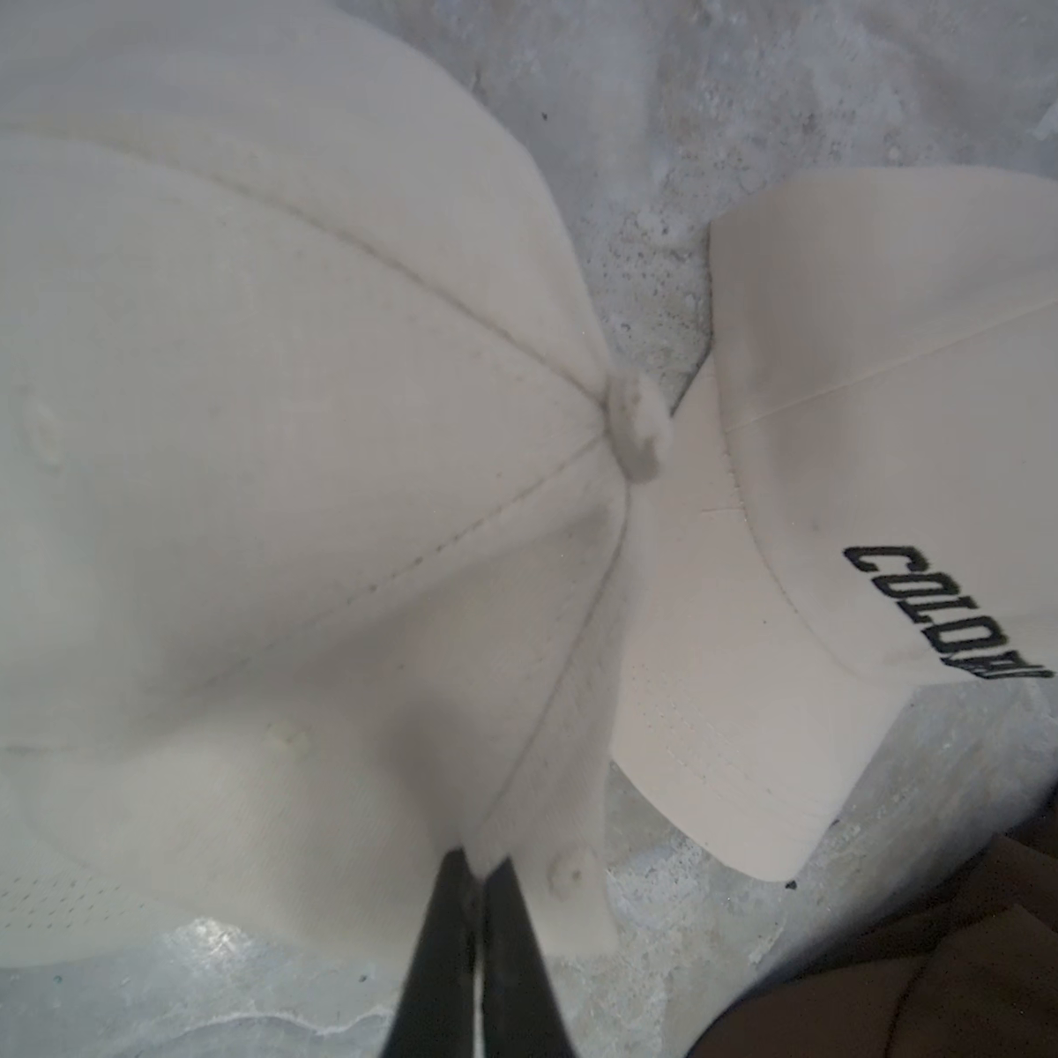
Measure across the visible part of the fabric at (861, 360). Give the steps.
Physical span ≈ 15.6 cm
Endpoints: (769, 190), (1032, 677)
Span in pixels = √((1032 - 769)² + (677 - 190)²) = 553 px
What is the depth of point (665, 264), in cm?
19.3
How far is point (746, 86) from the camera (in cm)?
18.8
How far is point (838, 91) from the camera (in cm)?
19.8
